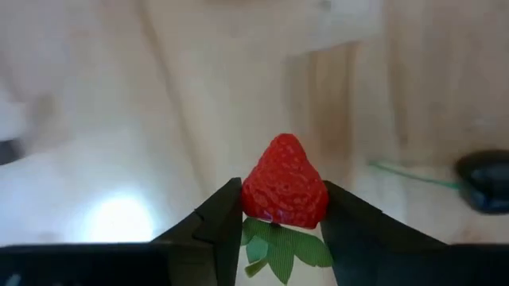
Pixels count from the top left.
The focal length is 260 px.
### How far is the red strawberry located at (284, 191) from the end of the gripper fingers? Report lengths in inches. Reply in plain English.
From the fingertips, the distance to the red strawberry located at (284, 191) comes to 0.9 inches.

